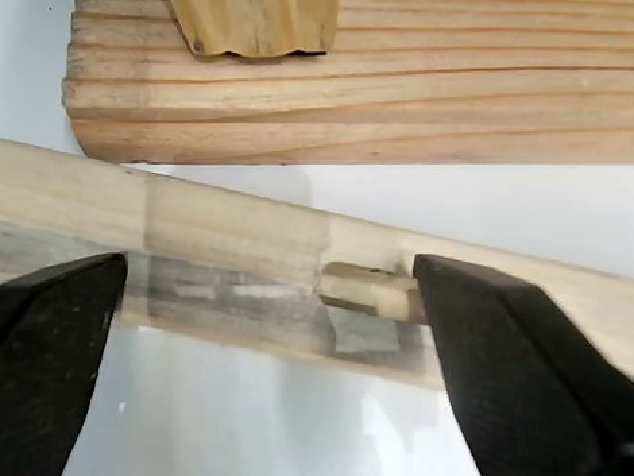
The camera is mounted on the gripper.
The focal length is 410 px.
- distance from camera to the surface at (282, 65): 12.4 centimetres
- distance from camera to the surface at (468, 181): 14.4 centimetres
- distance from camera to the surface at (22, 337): 6.0 centimetres
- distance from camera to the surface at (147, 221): 10.7 centimetres
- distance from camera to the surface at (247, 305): 10.7 centimetres
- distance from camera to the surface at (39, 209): 10.4 centimetres
